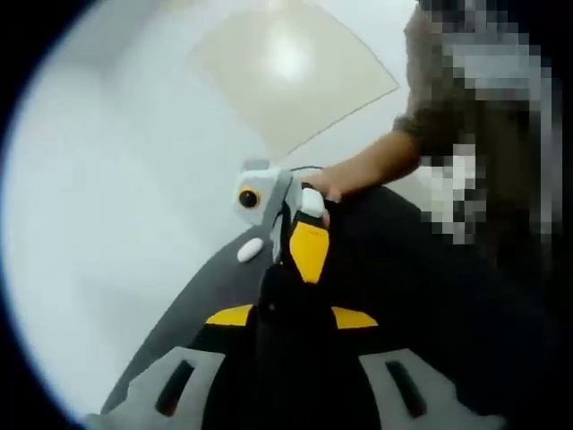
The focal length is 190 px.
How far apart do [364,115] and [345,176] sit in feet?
1.650

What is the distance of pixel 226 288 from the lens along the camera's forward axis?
0.324m

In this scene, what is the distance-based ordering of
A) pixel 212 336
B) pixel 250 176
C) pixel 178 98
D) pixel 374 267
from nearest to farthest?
pixel 212 336 → pixel 374 267 → pixel 250 176 → pixel 178 98

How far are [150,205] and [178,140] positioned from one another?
1.012ft

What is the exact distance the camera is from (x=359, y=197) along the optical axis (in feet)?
0.945

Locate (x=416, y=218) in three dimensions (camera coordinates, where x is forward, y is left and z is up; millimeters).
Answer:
(151, -116, 3)

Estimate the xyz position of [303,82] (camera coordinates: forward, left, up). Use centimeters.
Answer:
(57.0, -3.6, 51.4)

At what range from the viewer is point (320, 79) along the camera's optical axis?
1.833 feet

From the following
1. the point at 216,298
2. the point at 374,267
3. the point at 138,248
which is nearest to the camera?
the point at 374,267

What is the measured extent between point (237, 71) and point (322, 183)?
66.0 cm

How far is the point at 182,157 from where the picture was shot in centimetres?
69.3

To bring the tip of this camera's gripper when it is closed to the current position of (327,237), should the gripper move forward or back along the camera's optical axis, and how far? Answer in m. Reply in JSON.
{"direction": "forward", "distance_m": 0.022}

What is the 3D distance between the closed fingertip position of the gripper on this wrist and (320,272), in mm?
26

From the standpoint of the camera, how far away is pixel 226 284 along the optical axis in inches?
13.24

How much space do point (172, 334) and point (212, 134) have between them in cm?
69.8

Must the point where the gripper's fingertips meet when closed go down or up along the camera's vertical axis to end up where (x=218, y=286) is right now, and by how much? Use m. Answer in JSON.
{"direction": "down", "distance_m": 0.087}

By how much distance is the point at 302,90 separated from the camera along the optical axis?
582 mm

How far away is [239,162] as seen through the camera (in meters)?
0.701

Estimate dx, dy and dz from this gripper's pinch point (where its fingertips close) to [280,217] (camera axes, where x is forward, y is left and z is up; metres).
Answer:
(0.107, 0.013, 0.055)

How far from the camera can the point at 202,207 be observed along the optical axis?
2.554ft

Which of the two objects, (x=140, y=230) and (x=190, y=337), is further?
(x=140, y=230)

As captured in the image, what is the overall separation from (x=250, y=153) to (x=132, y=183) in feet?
1.772

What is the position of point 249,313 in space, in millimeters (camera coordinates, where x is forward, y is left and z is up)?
(99, 25, -54)

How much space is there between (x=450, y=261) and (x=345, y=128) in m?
0.658

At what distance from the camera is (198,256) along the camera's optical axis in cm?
78.6

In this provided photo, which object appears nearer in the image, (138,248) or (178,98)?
(138,248)

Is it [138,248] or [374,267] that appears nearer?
[374,267]
